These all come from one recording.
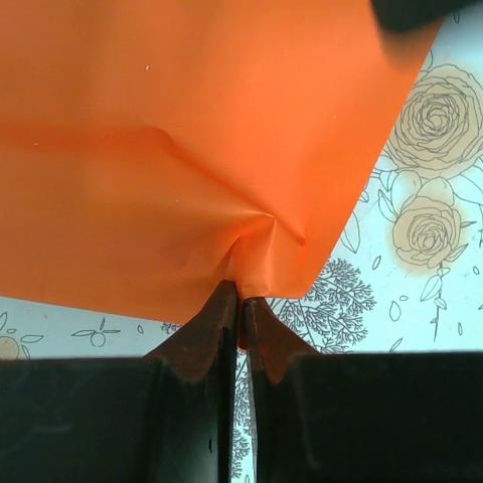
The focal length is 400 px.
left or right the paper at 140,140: Left.
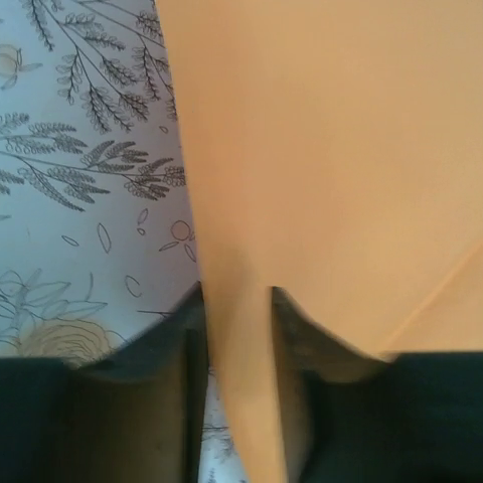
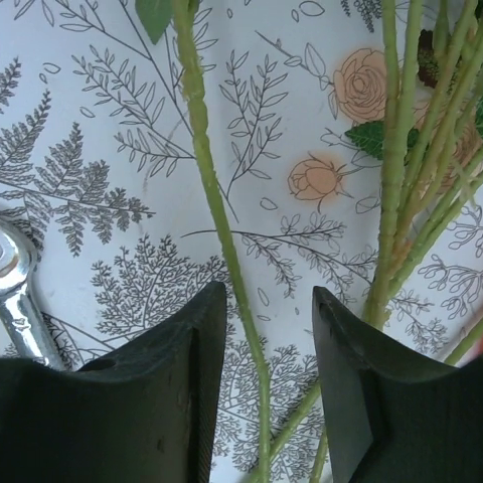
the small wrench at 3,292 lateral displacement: Left by 9.5 centimetres.
